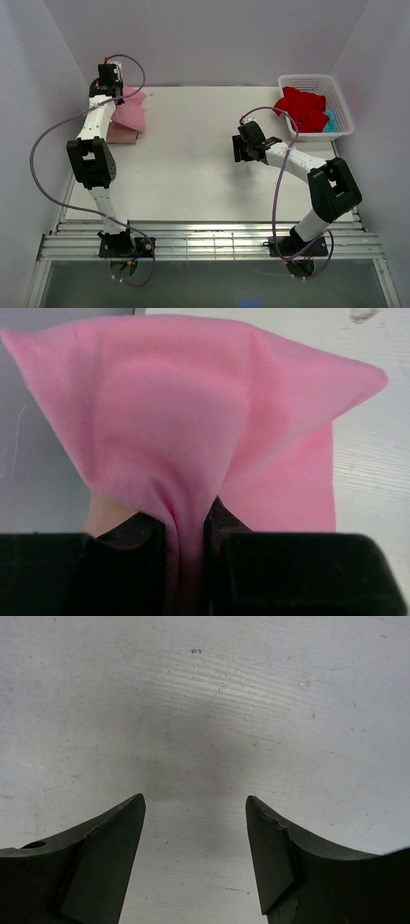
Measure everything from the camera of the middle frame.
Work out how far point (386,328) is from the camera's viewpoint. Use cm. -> approx. 26.7cm
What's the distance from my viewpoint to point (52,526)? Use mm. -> approx. 331mm
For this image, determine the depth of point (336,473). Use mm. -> approx. 285mm
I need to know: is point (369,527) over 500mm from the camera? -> no
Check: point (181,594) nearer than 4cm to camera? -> no
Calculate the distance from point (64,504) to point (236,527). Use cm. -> approx. 32.5cm
